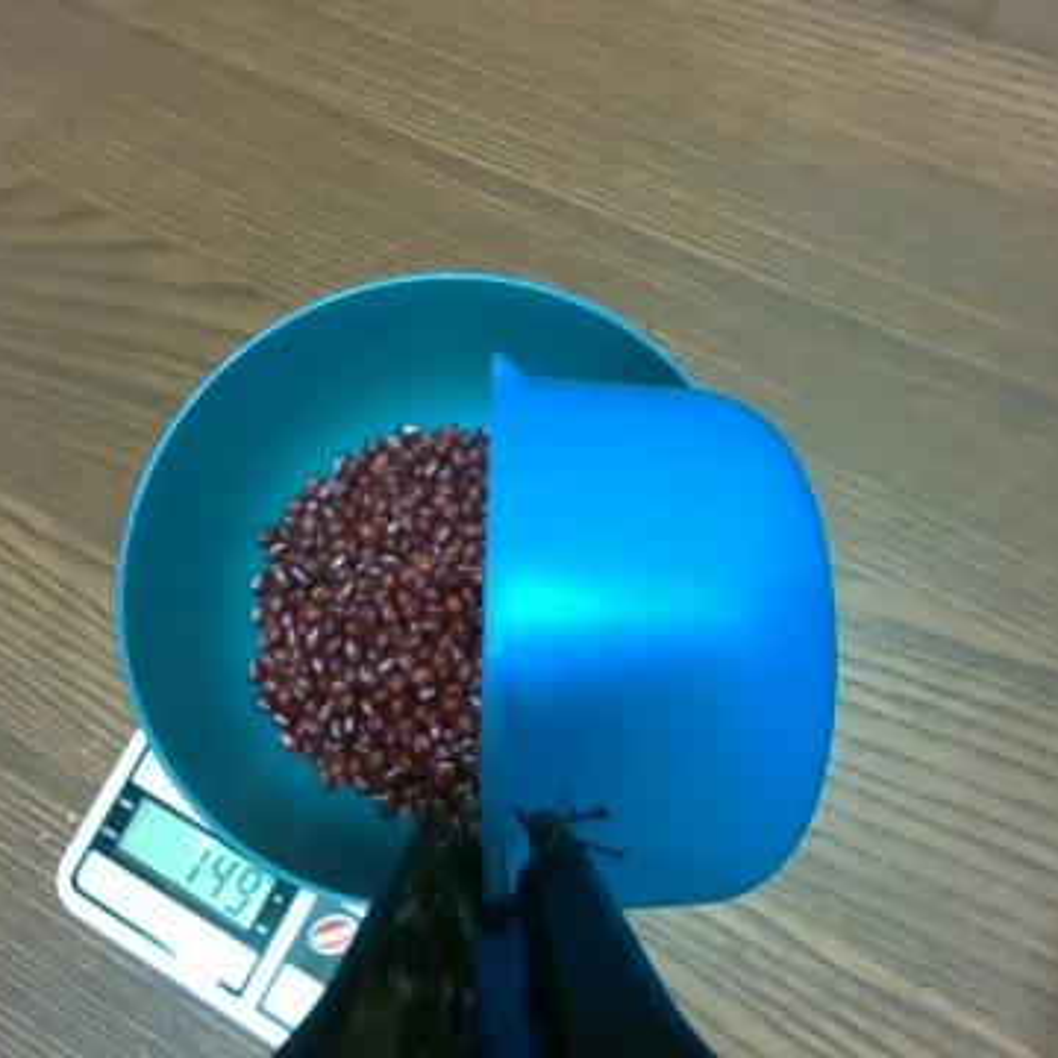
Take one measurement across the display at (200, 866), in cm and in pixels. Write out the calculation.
Actual span ≈ 5.1 cm
Endpoints: (127, 821), (259, 903)
Apparent span = √((259 - 127)² + (903 - 821)²) = 155 px
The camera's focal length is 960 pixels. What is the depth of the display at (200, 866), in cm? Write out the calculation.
Distance from the camera = focal length × actual span / apparent span = 960 × 5.1 / 155 = 31.6 cm
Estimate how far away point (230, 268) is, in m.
0.386
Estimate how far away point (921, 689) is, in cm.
33.2
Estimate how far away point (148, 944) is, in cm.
30.1
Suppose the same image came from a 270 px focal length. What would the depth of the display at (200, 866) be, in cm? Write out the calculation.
Distance from the camera = focal length × actual span / apparent span = 270 × 5.1 / 155 = 8.9 cm
